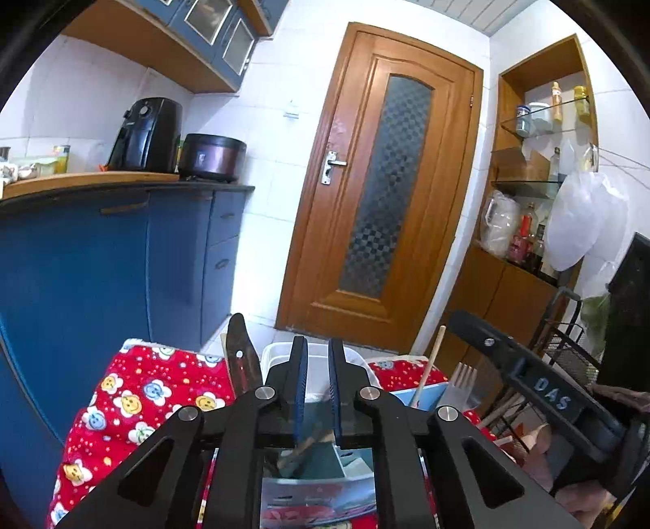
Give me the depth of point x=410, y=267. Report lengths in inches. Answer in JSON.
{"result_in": 53.1}
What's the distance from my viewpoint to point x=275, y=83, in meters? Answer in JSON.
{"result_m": 1.053}
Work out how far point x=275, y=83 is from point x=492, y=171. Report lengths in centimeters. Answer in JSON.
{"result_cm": 126.2}
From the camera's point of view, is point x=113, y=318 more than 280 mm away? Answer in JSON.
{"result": true}
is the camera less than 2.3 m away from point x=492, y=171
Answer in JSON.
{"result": true}
